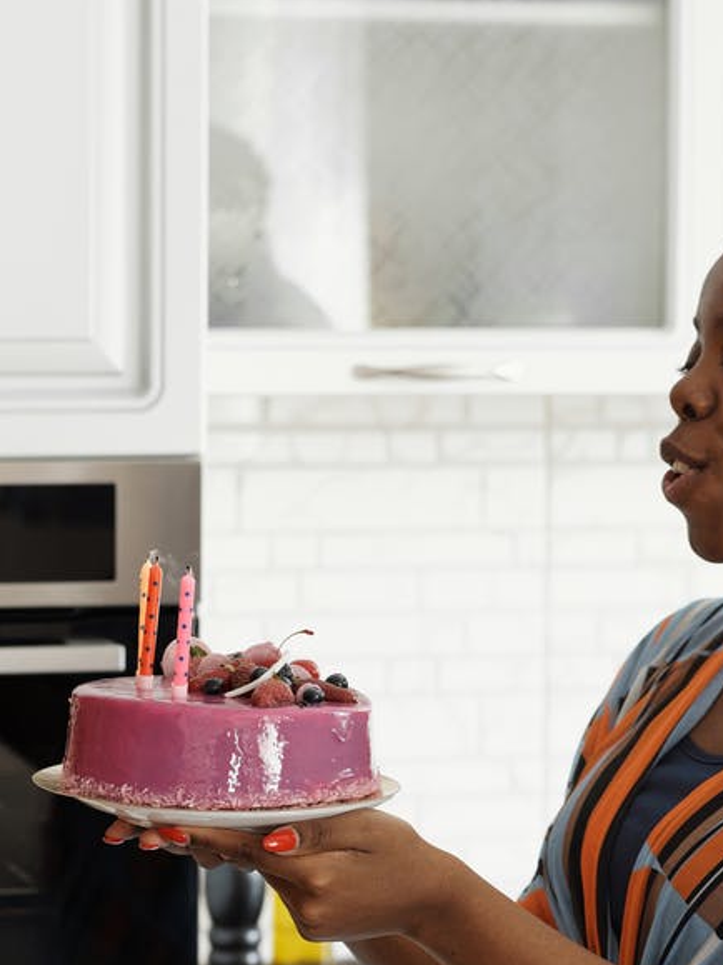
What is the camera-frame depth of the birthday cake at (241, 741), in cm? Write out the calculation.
Edge pixels: (64, 749), (373, 749)
Real size across the view ≈ 20.4 cm
Size in the image = 373 - 64 = 309 px
Focal length ≈ 2470 px
Distance = focal length × real size / size in the image = 2470 × 20.4 / 309 = 163.1 cm
